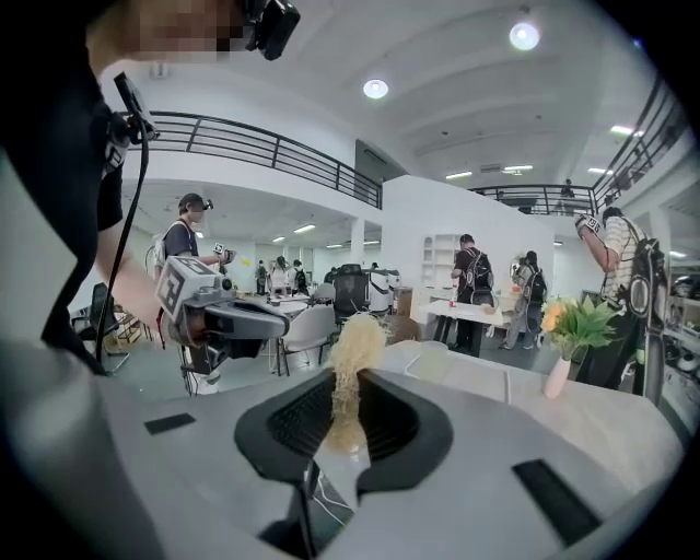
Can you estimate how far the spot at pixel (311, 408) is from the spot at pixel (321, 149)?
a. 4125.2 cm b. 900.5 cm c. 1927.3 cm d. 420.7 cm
d.
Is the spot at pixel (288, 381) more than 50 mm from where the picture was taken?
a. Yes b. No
a.
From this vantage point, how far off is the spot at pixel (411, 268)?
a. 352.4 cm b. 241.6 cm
a.
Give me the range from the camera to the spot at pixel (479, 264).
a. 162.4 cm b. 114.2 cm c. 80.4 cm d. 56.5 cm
a.
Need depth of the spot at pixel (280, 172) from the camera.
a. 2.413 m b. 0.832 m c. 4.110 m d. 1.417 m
a.
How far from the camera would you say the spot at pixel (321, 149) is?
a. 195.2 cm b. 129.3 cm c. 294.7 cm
c.
